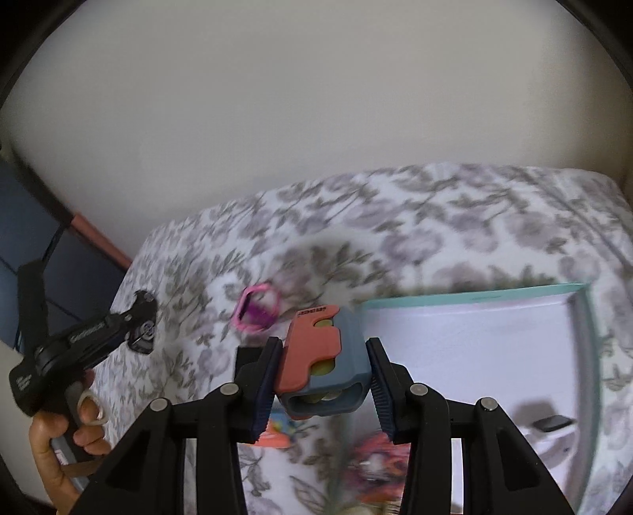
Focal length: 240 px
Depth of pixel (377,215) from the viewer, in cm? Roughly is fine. Looks like 31 cm.
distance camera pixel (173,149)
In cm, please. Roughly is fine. 44 cm or so.
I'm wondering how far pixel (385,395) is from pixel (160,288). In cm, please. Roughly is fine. ~55 cm
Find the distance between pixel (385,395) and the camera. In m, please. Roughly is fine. Somewhere near 0.08 m.
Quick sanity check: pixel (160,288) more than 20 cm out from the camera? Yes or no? yes
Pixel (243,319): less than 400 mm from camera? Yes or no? yes
